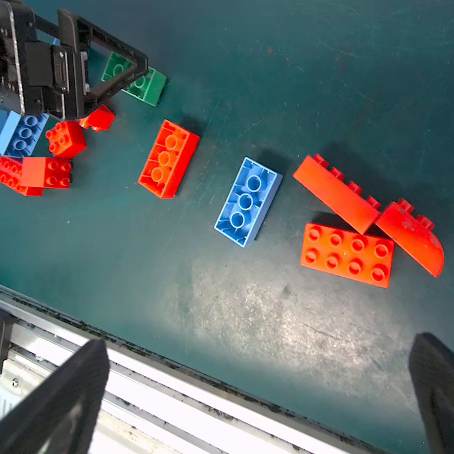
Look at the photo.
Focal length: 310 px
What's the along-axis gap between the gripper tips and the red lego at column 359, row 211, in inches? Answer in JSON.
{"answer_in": 4.7}
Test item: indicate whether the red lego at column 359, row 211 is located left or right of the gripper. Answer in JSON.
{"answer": "right"}
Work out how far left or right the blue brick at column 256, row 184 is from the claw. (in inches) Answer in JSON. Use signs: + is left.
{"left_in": -0.5}
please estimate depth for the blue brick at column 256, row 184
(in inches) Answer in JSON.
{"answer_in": 10.5}
